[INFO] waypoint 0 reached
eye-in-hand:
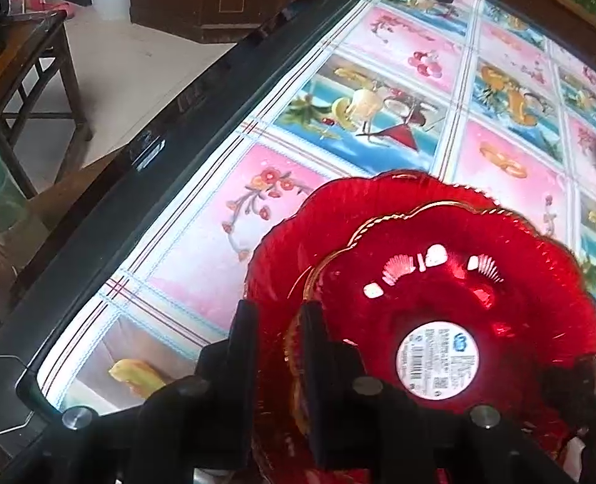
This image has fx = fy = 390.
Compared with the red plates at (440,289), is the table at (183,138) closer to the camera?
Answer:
No
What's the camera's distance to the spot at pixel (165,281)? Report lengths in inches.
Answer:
Around 8.0 inches
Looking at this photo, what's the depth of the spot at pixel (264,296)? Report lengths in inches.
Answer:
Around 6.3 inches
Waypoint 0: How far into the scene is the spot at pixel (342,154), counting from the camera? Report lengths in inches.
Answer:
Around 10.8 inches
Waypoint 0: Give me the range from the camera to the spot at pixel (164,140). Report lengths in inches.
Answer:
Around 9.8 inches
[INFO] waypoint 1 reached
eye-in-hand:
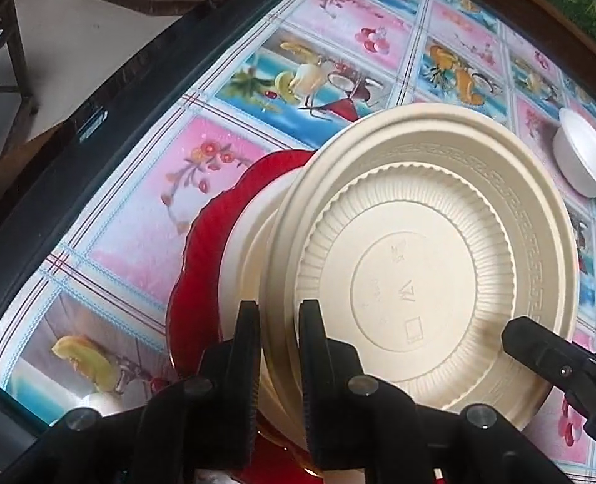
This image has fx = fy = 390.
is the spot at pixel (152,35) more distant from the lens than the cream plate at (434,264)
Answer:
Yes
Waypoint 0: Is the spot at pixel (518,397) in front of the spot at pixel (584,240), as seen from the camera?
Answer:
Yes
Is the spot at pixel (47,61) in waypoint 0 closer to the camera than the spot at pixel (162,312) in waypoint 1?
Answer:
No
